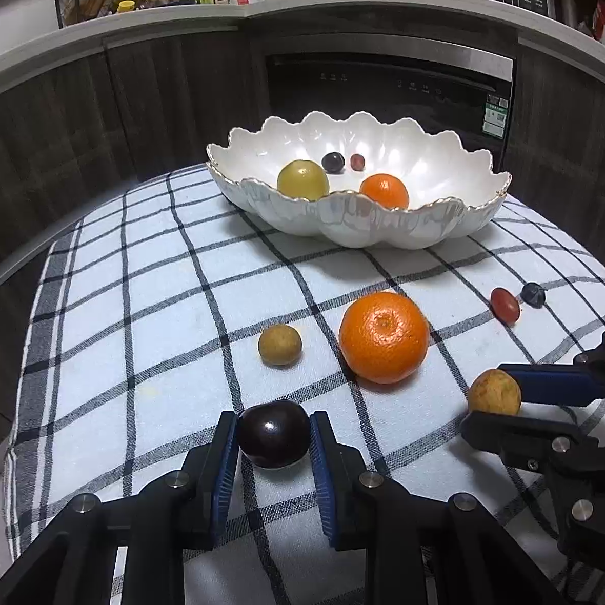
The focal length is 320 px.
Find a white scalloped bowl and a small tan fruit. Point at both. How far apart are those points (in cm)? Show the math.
White scalloped bowl: pixel (358, 222), depth ≈ 18.0 cm
Small tan fruit: pixel (279, 345), depth ≈ 16.3 cm
Offset across the image ≈ 9.0 cm
Depth offset = 18.0 - 16.3 = 1.7 cm
Straight-line distance = √(offset across the image² + depth offset²) = √(9.0² + 1.7²) = 9.2 cm
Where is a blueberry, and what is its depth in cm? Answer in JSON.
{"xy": [533, 294], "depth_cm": 17.7}
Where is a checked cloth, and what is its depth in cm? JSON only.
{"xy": [154, 278], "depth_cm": 23.4}
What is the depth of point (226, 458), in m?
0.09
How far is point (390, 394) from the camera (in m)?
0.15
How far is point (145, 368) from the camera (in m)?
0.18
